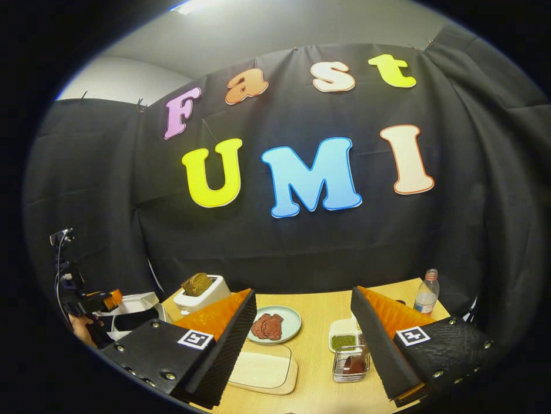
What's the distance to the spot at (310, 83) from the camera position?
62.5 centimeters
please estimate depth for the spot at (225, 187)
73.0 centimeters
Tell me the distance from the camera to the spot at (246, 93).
69.3 centimeters
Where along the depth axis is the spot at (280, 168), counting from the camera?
67.1 centimeters
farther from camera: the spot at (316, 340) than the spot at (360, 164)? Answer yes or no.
no
